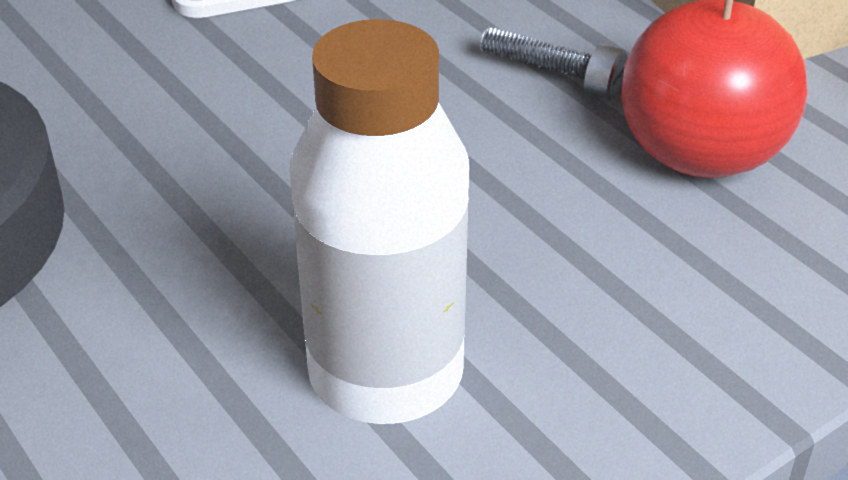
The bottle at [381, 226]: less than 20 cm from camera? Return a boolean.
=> False
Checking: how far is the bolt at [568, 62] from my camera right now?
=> 47.2 cm
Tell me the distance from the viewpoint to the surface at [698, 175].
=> 42.9 cm
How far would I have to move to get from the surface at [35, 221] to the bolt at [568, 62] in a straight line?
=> 19.7 cm
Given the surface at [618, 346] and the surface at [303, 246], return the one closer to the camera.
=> The surface at [303, 246]
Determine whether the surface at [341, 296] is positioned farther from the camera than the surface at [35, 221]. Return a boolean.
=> False
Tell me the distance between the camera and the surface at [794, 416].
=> 36.2 cm
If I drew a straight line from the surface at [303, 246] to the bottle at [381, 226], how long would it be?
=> 2.9 cm
